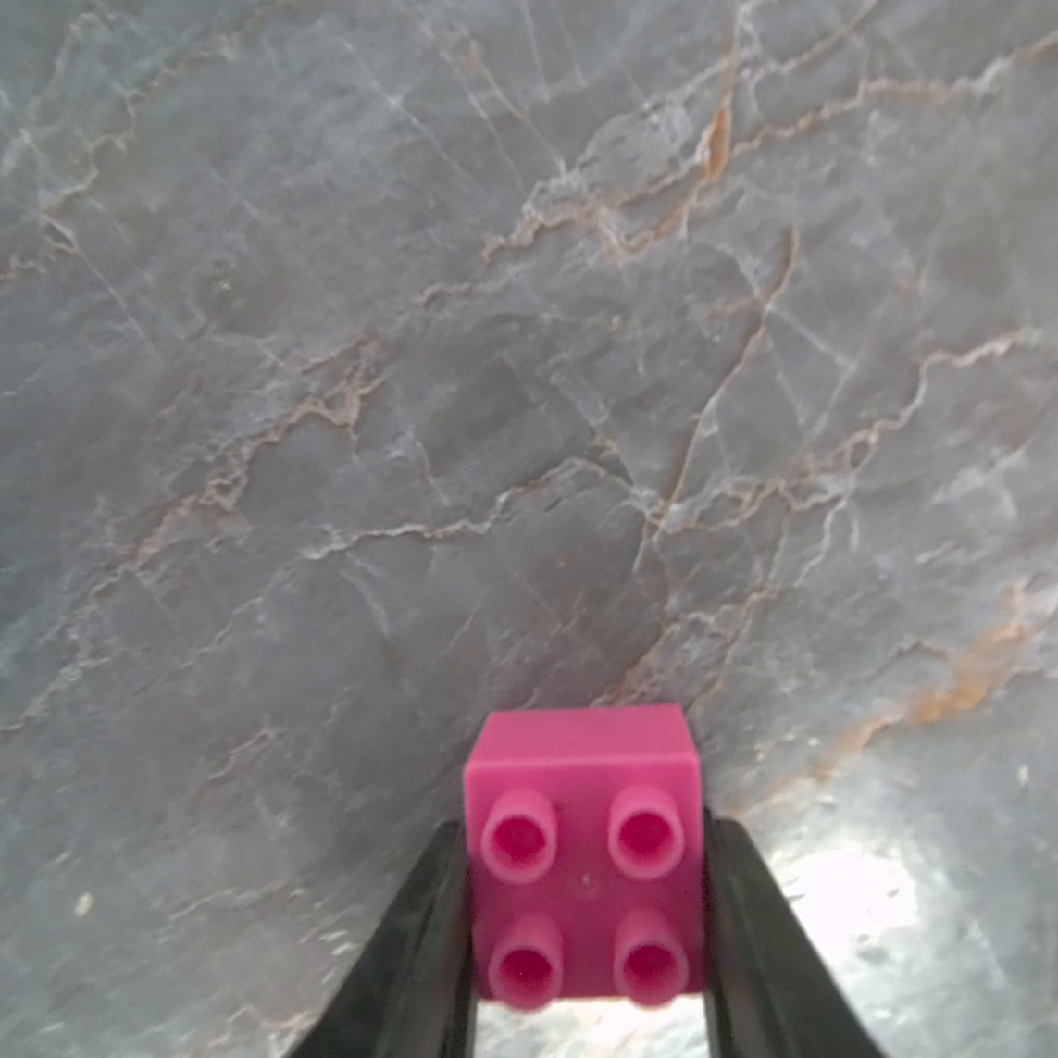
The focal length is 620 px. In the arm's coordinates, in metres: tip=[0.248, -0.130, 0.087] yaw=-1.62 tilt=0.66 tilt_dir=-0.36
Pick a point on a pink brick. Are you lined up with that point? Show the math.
Pink brick: at (582, 783)
Going straight down, the gripper lands at: (581, 868)
Offset right in the image ≈ -0.004 m
Offset up in the image ≈ 0.015 m
Image right, in the arm's axes = (cos(yaw), sin(yaw)) = (cos(-1.62), sin(-1.62)) = (-0.049, -0.999)
Image up, in the arm's axes = (-sin(yaw), cos(yaw)) = (0.999, -0.049)
Move = offset right × image right + offset up × image up = -0.004 × (-0.049, -0.999) + 0.015 × (0.999, -0.049) = (0.015, 0.003) m
New position = tip + move = (0.248, -0.130) + (0.015, 0.003) = (0.263, -0.127) m
Distance to move = √(0.015² + 0.003²) = 0.015 m
Lined up (within 0.02 m)? 0.015 < 0.02, so yes
